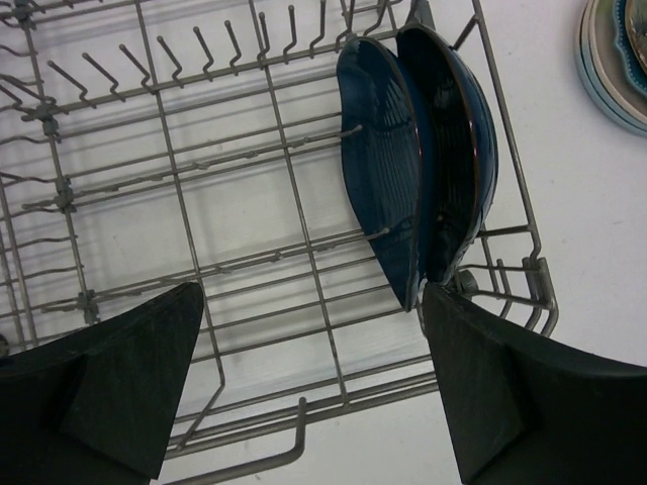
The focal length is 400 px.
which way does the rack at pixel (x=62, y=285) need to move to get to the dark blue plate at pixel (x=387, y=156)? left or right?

right

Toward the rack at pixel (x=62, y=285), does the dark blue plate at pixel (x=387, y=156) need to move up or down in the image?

down

